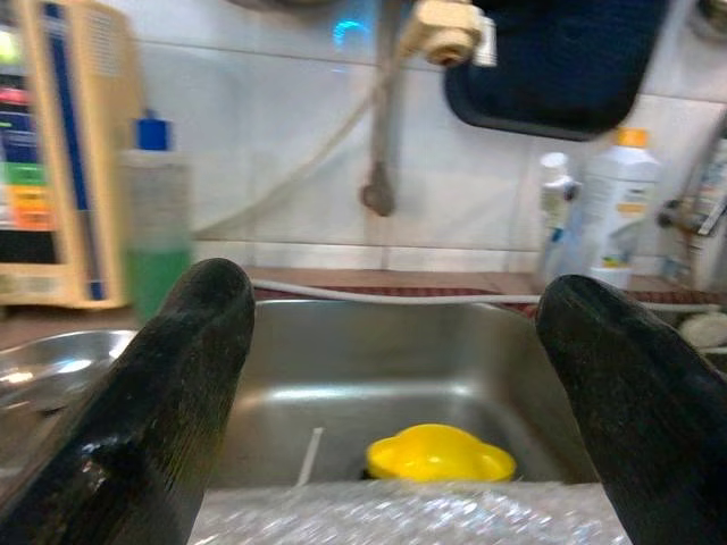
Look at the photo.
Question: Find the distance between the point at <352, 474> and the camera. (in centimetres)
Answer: 51 centimetres

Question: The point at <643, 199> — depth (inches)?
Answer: 24 inches

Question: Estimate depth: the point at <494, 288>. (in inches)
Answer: 25 inches

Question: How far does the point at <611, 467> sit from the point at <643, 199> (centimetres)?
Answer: 65 centimetres

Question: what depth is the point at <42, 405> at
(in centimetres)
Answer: 33 centimetres

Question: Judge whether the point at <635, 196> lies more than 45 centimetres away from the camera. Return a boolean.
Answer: true

